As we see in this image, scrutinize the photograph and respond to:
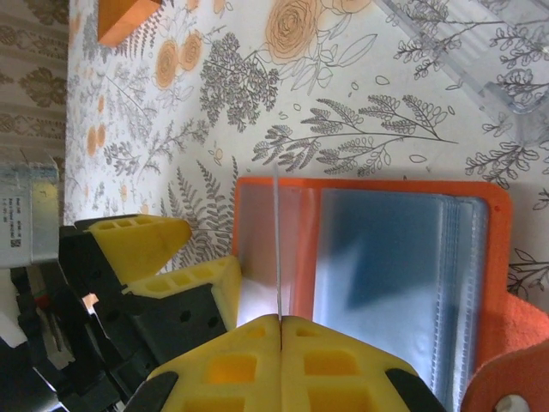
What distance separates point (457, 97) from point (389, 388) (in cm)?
10.2

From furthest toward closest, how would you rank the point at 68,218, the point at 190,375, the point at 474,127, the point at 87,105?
the point at 68,218 → the point at 87,105 → the point at 474,127 → the point at 190,375

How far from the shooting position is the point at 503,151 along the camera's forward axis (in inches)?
4.22

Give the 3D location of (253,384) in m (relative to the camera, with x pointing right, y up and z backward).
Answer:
(-0.004, -0.032, -0.060)

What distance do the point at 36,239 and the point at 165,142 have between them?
0.17 meters

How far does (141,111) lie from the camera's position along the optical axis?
12.46 inches

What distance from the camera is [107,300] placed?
144mm

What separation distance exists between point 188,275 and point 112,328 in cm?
4.1

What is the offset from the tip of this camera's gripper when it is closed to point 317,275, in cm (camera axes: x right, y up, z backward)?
(1.7, 0.5, -5.3)

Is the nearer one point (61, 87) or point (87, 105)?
point (87, 105)

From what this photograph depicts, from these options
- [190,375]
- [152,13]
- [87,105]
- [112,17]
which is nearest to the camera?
[190,375]

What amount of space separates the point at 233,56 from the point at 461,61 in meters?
0.14

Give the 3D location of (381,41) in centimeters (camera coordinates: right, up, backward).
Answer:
(4.3, 6.8, -13.9)

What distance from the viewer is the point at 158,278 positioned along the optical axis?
0.529ft

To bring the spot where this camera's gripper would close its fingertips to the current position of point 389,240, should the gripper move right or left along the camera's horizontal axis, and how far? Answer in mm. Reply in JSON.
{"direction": "right", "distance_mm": 39}

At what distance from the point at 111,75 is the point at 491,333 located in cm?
42.5

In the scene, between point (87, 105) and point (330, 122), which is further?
point (87, 105)

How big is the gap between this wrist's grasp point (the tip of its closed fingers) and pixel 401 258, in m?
0.05

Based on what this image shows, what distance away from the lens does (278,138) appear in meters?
0.18

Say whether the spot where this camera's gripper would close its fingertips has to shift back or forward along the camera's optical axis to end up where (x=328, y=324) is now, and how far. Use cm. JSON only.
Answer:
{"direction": "forward", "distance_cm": 4.7}

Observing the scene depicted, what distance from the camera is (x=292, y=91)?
175 millimetres

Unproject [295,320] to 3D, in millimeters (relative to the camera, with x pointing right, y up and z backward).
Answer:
(5, -29, -86)

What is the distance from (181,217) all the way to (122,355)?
0.435 ft

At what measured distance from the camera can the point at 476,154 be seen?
113mm

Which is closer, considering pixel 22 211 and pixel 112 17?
pixel 22 211

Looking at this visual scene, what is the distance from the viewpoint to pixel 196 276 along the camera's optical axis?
170mm

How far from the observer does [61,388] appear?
13.4 centimetres
